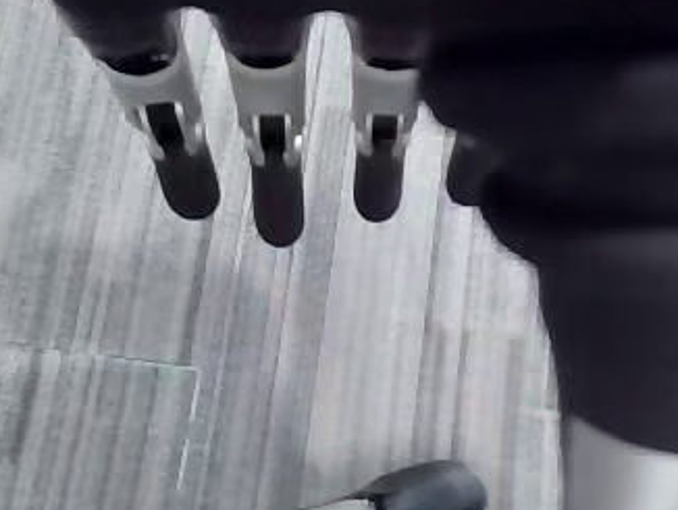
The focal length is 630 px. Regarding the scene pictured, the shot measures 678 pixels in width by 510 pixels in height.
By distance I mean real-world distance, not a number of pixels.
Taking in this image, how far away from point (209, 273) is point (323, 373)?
0.148 metres

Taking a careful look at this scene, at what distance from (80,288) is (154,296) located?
72 mm

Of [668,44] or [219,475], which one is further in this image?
[219,475]

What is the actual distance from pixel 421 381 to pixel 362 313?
0.086m

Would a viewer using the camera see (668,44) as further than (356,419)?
No

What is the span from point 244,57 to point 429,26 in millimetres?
72

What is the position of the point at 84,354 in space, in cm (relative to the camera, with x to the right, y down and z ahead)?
(-24.1, 9.5, 59.0)

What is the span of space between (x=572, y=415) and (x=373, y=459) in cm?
50.0

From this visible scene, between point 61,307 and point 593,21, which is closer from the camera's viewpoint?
point 593,21

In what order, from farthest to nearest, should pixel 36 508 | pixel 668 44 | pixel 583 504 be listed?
pixel 36 508, pixel 583 504, pixel 668 44

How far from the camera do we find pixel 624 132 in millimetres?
54

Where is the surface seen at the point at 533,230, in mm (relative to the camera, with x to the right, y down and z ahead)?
(20, -2, 64)

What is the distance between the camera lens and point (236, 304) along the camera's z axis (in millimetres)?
604

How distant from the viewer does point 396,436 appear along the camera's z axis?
56.3 cm

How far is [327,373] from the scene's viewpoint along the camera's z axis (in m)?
0.584

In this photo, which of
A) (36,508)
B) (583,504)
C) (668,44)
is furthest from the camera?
(36,508)

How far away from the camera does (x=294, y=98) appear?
0.152 meters

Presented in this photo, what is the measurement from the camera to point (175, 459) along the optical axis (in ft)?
1.833

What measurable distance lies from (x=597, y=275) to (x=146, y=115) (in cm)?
10.9

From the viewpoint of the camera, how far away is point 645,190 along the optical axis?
0.186 ft

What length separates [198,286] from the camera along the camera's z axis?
60.9 cm

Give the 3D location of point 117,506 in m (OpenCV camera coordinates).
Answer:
(-0.198, 0.226, 0.544)

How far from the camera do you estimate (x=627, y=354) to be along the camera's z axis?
69mm
